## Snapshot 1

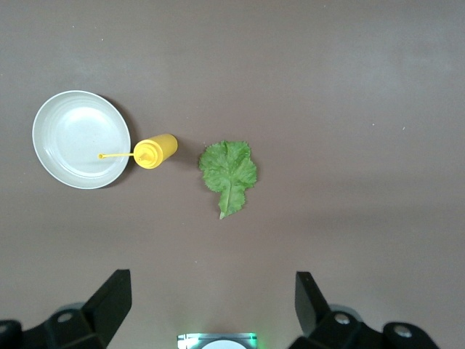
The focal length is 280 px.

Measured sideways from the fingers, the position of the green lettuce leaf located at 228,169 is 0.4cm to the right.
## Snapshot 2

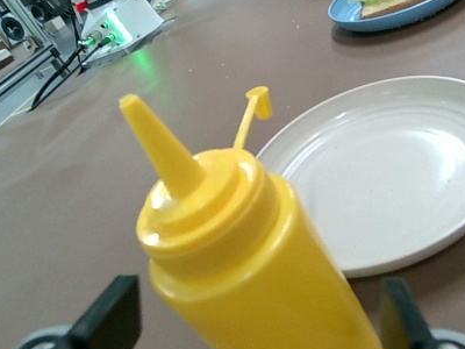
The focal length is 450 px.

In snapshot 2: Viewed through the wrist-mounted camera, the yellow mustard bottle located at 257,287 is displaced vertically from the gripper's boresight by 2.7cm up.
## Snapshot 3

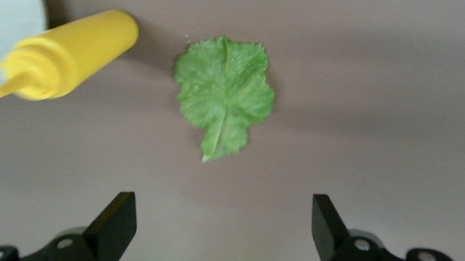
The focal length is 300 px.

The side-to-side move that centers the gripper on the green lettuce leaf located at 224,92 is 1.4cm to the left.
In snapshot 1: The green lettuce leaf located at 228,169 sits 58.2cm from the camera.
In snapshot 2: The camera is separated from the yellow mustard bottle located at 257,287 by 10.8cm.
